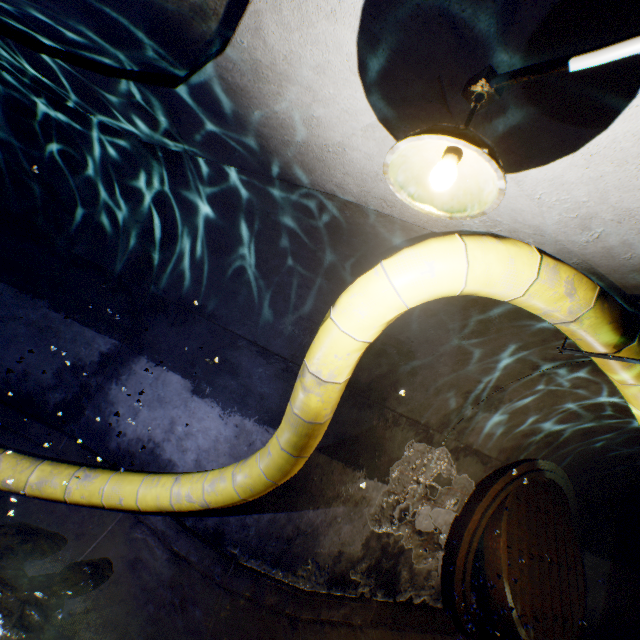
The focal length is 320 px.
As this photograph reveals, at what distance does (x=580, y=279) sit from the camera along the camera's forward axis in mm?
2188

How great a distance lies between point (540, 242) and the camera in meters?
2.15

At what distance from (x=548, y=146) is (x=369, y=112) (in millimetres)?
909

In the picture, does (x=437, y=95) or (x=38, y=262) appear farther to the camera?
(x=38, y=262)

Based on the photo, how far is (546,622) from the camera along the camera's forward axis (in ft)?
16.0

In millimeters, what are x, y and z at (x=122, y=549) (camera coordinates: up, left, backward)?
(-2785, 2396, -3883)

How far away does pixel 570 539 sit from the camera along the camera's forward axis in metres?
5.76

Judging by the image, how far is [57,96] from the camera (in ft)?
11.6

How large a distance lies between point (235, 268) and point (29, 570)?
3.96 m

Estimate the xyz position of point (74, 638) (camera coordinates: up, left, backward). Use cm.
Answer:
(-293, 226, -294)

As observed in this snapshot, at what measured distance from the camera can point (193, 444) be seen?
447cm

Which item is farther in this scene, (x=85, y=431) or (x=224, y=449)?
(x=85, y=431)

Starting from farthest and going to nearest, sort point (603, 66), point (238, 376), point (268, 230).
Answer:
point (238, 376), point (268, 230), point (603, 66)

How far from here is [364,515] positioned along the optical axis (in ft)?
14.3

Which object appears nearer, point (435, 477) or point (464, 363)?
point (464, 363)

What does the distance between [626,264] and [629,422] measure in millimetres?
4333

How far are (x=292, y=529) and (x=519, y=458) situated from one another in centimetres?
391

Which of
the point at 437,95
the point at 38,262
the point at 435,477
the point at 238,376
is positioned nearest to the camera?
the point at 437,95

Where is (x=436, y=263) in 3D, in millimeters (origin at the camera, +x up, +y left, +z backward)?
(373, -769, -2113)

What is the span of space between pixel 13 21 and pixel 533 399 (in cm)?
685

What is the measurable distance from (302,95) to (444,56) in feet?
2.84

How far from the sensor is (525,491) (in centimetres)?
562

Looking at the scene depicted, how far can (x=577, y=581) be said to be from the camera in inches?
218
